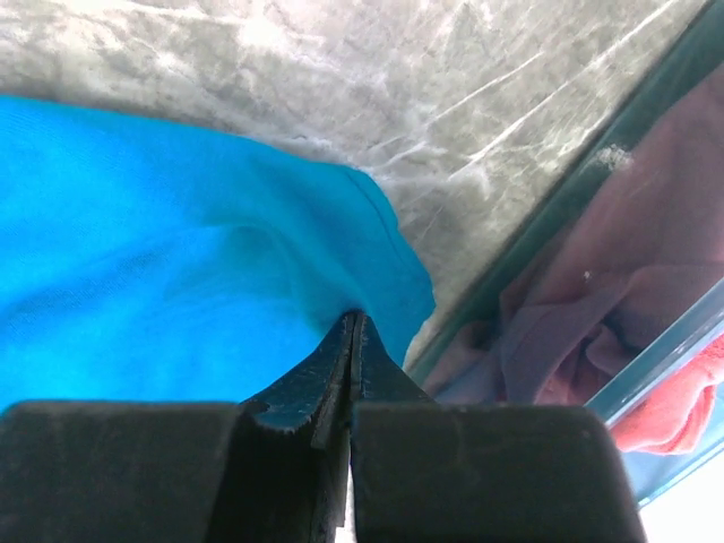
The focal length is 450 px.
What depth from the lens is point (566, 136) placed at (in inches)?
6.69

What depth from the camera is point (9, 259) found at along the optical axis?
4.32 inches

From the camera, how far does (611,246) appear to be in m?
0.158

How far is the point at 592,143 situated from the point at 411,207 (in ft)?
0.267

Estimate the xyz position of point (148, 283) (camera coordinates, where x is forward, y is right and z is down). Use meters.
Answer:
(0.131, -0.066, 0.004)

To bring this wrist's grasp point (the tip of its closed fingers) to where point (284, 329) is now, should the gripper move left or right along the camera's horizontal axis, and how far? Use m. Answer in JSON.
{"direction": "left", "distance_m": 0.028}

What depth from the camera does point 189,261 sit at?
0.132 m

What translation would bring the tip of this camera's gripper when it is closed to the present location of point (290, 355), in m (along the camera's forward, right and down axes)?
(0.033, -0.028, 0.017)

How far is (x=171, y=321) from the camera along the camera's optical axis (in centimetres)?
14.6

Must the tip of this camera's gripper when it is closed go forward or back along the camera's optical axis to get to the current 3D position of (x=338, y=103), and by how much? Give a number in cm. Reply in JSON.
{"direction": "back", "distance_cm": 2.4}

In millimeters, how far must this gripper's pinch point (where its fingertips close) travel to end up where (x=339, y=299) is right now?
15

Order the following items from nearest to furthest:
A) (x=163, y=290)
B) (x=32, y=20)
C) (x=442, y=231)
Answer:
(x=32, y=20)
(x=163, y=290)
(x=442, y=231)

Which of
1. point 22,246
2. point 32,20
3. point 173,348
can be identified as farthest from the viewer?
point 173,348

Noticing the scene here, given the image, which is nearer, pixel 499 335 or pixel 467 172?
pixel 467 172

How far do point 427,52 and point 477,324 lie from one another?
0.427ft

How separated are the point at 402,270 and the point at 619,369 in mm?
81

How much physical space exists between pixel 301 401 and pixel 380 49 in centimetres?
9.4

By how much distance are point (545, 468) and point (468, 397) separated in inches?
6.76

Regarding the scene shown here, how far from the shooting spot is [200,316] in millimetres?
151

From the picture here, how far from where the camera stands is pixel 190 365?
0.164 m

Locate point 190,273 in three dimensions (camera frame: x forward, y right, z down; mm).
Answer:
(135, -55, 1)

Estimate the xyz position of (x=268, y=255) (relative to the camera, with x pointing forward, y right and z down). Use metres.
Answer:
(0.144, -0.033, -0.005)

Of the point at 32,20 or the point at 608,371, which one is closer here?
the point at 32,20

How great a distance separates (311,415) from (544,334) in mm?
124

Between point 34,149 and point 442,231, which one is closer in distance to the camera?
point 34,149

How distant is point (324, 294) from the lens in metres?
0.158

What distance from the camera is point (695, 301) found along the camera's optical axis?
121mm
